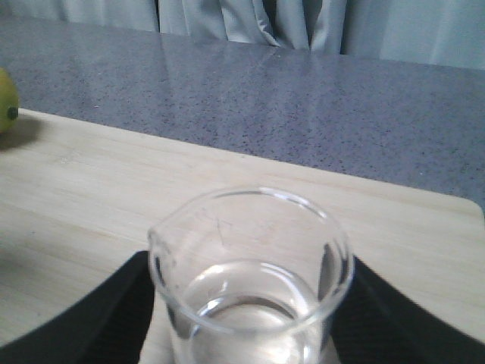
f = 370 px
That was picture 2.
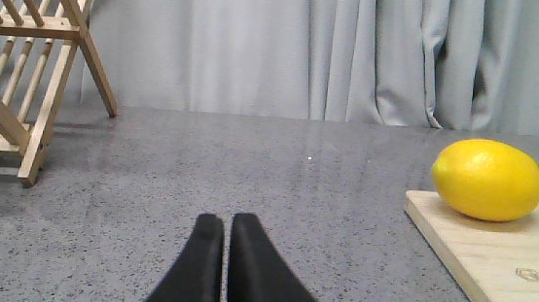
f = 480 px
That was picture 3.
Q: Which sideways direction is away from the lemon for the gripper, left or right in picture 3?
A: Left
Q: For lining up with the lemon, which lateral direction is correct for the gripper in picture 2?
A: Left
